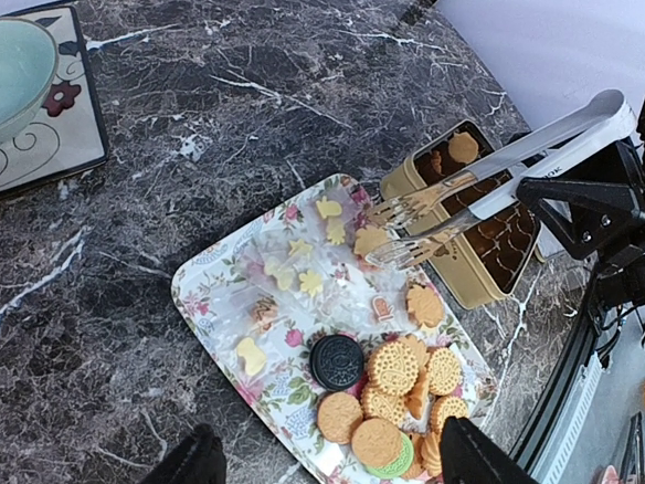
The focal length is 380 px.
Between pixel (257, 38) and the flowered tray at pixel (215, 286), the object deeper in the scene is pixel (257, 38).
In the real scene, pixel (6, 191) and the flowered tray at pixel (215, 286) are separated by 18 cm, point to point.
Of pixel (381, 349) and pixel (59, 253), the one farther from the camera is pixel (381, 349).
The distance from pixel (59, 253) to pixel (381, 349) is 26 cm.
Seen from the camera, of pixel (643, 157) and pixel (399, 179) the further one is pixel (399, 179).
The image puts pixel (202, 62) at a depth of 36 cm.
